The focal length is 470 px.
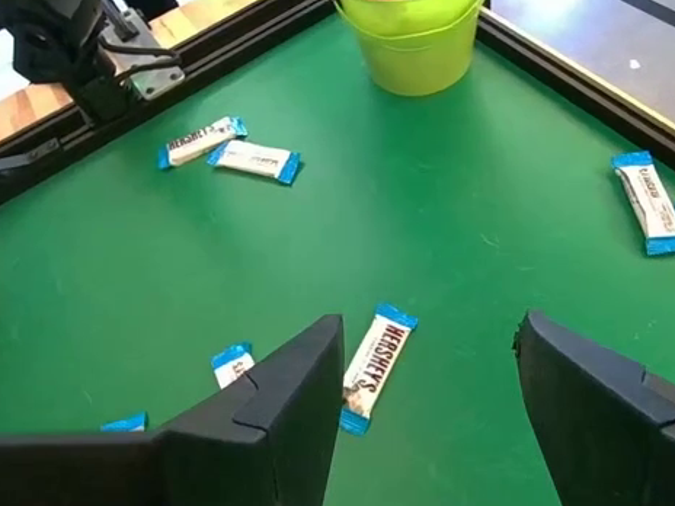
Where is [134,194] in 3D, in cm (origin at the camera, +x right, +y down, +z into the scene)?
(-20.2, -5.9, 49.9)

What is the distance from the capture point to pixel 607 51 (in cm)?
160.2

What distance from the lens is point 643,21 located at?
5.368 feet

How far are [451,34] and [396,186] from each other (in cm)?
14.8

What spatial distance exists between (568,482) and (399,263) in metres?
0.312

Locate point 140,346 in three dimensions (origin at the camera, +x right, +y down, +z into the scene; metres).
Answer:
(-0.160, 0.077, 0.406)

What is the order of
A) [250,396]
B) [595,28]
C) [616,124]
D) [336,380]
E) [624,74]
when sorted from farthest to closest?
[595,28] → [624,74] → [616,124] → [336,380] → [250,396]

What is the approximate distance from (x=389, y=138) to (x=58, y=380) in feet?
1.158

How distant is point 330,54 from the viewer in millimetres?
544

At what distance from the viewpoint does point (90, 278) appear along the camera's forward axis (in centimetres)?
45.5

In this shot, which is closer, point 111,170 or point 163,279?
point 163,279

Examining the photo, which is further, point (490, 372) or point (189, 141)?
point (189, 141)

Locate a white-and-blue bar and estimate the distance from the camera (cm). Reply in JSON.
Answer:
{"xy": [376, 370], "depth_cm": 34.1}

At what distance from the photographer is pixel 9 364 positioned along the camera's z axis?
1.404ft

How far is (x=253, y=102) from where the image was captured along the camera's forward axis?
0.529 metres

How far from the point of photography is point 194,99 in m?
0.554

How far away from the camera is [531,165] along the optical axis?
405 mm

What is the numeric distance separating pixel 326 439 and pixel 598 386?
1.89 inches
